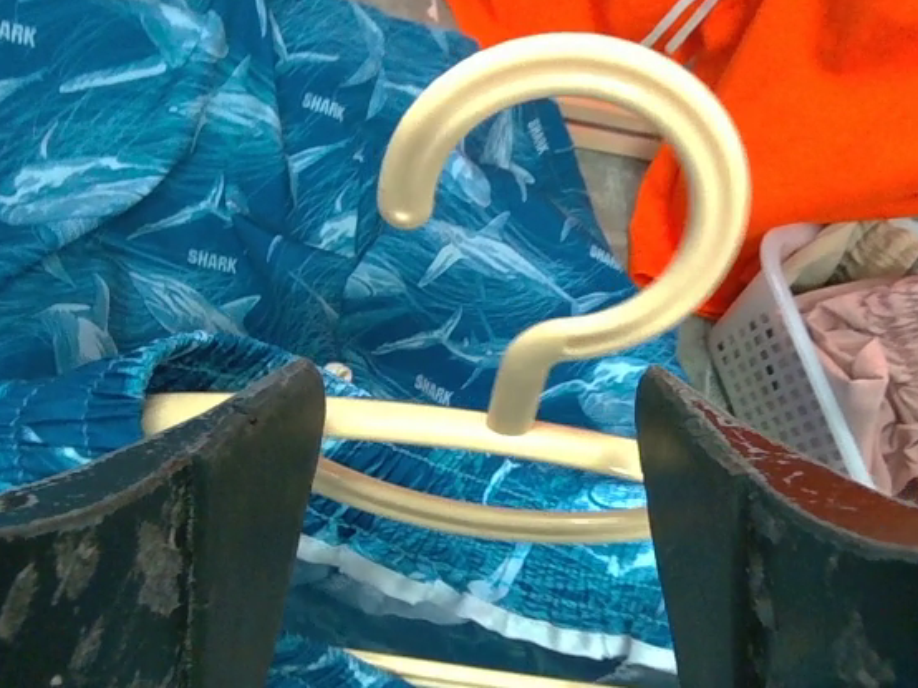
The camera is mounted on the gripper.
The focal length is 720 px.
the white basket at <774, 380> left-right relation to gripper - right
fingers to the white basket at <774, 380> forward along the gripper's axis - 16.9 centimetres
